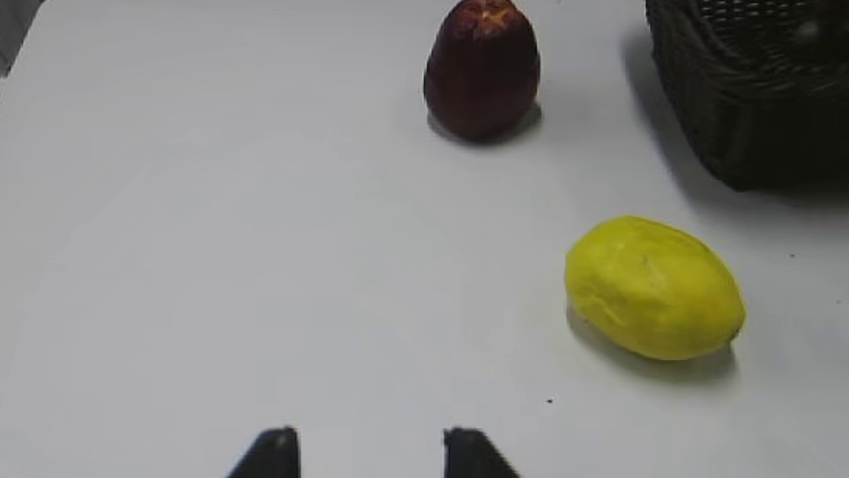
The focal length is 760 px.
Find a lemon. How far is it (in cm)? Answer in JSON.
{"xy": [655, 286], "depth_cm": 33.0}
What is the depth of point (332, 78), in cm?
52.6
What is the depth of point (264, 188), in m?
0.46
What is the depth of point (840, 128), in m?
0.38
